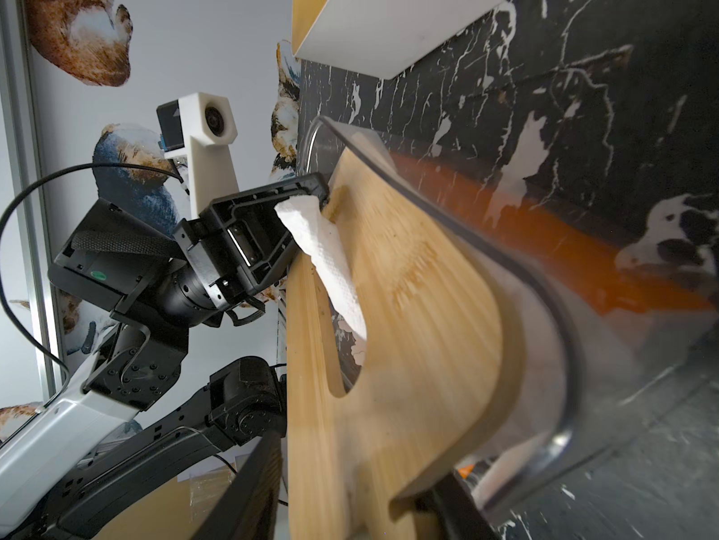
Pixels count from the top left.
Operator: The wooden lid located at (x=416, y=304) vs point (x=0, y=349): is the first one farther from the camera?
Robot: No.
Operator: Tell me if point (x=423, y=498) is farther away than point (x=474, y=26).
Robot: No.
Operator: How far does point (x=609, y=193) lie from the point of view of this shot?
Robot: Approximately 144 mm.
